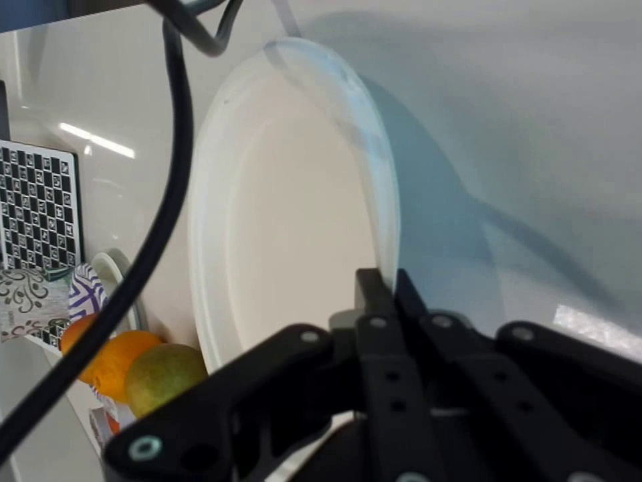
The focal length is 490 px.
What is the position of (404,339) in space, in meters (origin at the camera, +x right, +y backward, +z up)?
(0.022, -0.132, -0.026)

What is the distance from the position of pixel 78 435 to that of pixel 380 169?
739 mm

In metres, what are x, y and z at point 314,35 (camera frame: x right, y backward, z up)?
(-0.003, -0.241, 0.101)

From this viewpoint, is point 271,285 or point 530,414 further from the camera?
point 271,285

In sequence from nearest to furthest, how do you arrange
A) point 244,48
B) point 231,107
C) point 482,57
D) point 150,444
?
point 150,444 → point 482,57 → point 231,107 → point 244,48

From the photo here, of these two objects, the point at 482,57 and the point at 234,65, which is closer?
the point at 482,57

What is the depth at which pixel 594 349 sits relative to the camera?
0.117m

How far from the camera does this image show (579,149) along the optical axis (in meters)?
0.158

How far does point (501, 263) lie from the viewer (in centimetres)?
18.3

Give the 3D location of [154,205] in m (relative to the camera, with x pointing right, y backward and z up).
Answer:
(-0.146, -0.425, 0.031)

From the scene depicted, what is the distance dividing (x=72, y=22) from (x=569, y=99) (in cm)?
56.2

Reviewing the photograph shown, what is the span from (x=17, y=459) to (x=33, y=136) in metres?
0.492

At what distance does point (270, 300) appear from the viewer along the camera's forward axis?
10.64 inches

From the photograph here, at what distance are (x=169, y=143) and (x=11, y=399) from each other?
647 millimetres

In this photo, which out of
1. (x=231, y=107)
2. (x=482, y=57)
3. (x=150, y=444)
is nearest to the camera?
(x=150, y=444)

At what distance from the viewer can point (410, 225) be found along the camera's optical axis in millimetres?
213

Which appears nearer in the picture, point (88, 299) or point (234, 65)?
point (234, 65)

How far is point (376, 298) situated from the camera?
14.4 centimetres

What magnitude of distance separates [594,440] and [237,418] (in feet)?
0.254

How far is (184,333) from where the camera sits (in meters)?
0.410

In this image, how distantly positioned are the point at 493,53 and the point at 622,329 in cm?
10.0

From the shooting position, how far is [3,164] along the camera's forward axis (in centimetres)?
69.5

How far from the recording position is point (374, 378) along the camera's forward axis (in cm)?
9.7
